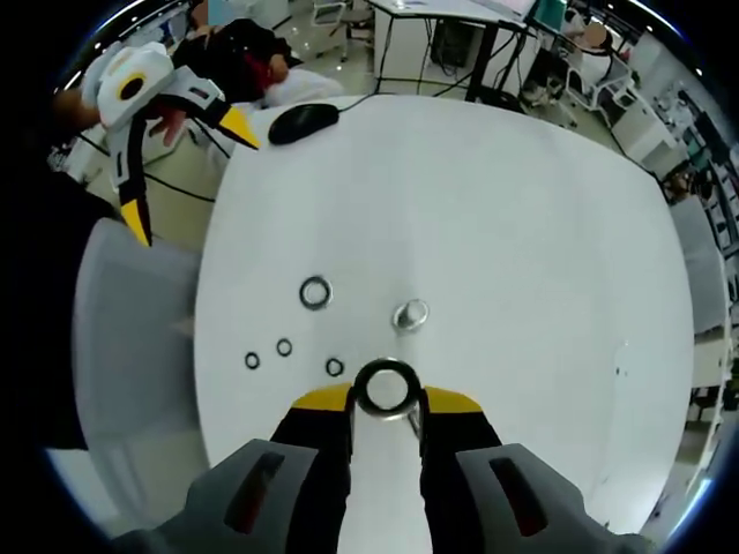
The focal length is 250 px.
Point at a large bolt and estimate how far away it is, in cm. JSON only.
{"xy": [410, 315], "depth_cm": 21.7}
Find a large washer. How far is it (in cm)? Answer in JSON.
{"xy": [387, 387], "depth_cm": 22.1}
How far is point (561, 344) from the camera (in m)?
0.229
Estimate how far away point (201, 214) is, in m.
1.076
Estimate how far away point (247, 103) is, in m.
0.623
